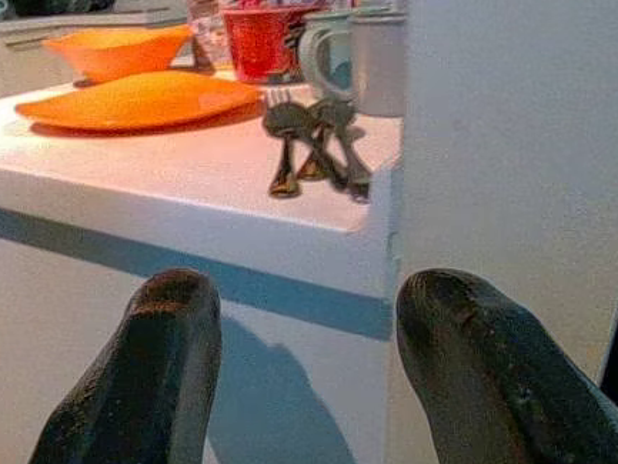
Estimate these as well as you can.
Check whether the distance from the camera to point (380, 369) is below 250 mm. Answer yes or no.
no

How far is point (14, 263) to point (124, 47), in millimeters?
~307 mm

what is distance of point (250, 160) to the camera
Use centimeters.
~41 cm

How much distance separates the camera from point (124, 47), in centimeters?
~67 cm

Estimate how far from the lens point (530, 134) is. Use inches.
~9 in

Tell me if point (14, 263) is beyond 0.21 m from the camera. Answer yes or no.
yes

